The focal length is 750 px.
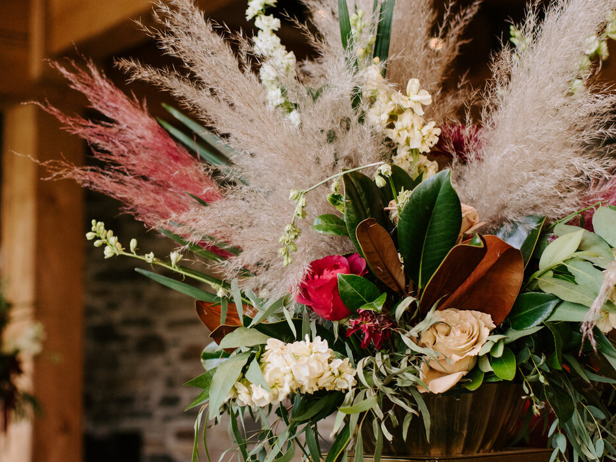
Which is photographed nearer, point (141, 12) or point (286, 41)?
point (141, 12)

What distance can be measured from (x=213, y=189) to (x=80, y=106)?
2692 mm

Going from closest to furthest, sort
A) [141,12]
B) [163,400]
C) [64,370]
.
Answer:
[141,12] < [64,370] < [163,400]

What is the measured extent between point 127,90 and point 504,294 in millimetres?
2916

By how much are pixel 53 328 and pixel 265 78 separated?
2.54 meters

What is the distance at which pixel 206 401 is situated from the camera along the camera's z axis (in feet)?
2.91

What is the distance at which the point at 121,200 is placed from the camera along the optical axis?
93 cm

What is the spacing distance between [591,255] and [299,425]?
37cm

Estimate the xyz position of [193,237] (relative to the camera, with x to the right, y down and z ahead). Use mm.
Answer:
(-136, 7, 884)

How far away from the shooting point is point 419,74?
3.20ft

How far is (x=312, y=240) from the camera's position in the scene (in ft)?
2.89

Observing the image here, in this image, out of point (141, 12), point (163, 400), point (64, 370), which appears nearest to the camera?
point (141, 12)

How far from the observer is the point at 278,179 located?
0.86 metres

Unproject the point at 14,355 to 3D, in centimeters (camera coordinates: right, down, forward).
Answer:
(-117, 50, 291)

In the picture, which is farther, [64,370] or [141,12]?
[64,370]

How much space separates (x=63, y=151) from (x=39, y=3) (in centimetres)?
65

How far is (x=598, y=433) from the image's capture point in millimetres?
824

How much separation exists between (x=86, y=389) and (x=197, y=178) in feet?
17.1

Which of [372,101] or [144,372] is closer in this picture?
[372,101]

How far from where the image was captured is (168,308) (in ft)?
18.3

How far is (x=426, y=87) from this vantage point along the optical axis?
39.0 inches

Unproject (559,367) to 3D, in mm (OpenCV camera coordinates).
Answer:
(263, 143, 802)

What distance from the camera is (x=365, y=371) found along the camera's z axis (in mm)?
823
